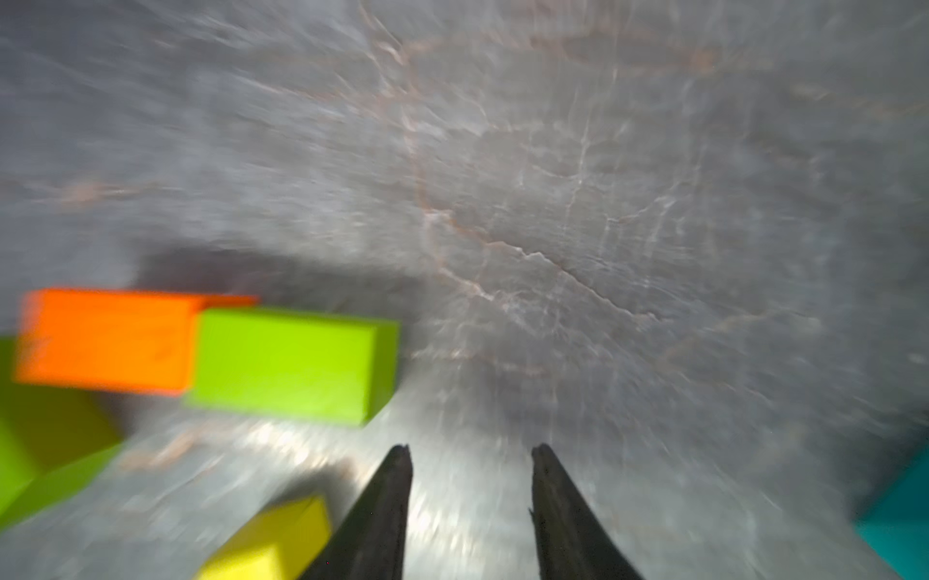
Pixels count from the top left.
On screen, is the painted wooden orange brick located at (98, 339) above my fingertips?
Yes.
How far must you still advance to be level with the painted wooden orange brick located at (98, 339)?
The fingertips would come level with the painted wooden orange brick located at (98, 339) after a forward move of 2.7 cm.
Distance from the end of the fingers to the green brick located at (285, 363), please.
Measured at the fingertips, my distance to the green brick located at (285, 363) is 6.6 cm.
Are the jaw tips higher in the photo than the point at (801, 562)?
Yes.
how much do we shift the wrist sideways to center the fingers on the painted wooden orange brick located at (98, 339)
The left/right gap between the gripper fingers and the painted wooden orange brick located at (98, 339) measures 12.5 cm to the left.
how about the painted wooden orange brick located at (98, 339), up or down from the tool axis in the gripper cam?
To be aimed dead at the painted wooden orange brick located at (98, 339), I should move in my camera view up.
